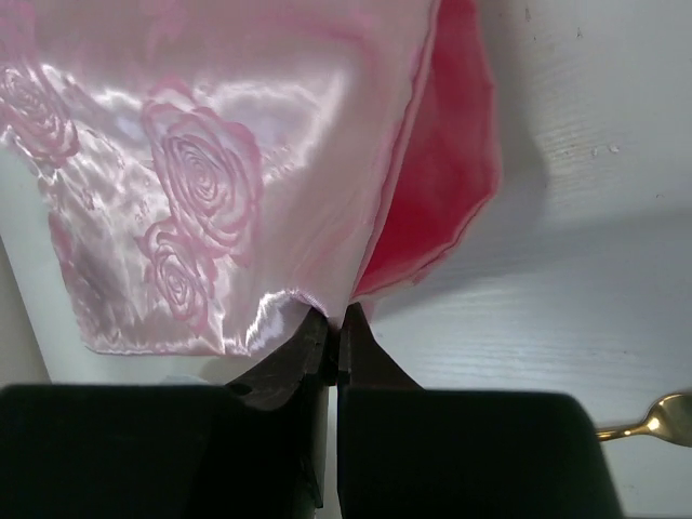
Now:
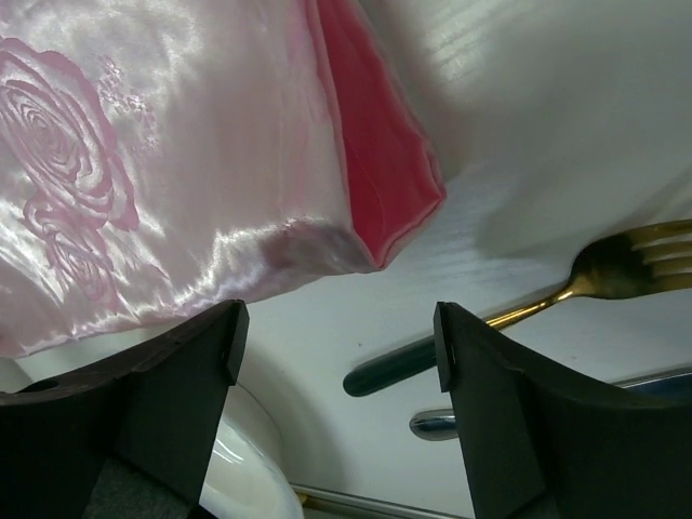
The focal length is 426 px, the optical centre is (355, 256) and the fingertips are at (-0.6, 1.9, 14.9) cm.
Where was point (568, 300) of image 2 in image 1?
[638, 435]
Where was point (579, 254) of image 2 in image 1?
[660, 400]
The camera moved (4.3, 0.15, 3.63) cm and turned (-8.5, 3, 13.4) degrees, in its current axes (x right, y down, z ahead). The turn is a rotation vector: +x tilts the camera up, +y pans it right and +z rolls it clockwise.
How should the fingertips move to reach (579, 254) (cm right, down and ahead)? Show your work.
In image 1: (660, 400)
Lens distortion: small
Corrected for the turn = (660, 400) rotated by (8.5, -3, -13.4) degrees = (637, 263)
Parallax in x = 637 − 579 = 58 px
Pixels from centre = 637 − 355 = 282 px
Depth = (focal length × move right − pixels from centre × move ahead) ÷ parallax = (426 × 4.3 − 282 × 3.63) ÷ 58 = (1831.8 − 1023.66) ÷ 58 = 808.14 ÷ 58 = 13.9 cm
Right of the camera = (x − centre x) × depth ÷ focal length = (579 − 355) × 13.9 ÷ 426 = 7.3 cm
Down from the camera = (y − centre y) × depth ÷ focal length = (254 − 256) × 13.9 ÷ 426 = -0.1 cm
From the fingertips = (right, down, depth) − fingertips = (7.3, -0.1, 13.9) − (-0.6, 1.9, 14.9) = (7.9, -2.0, -1.0) cm
Between the fingers? no
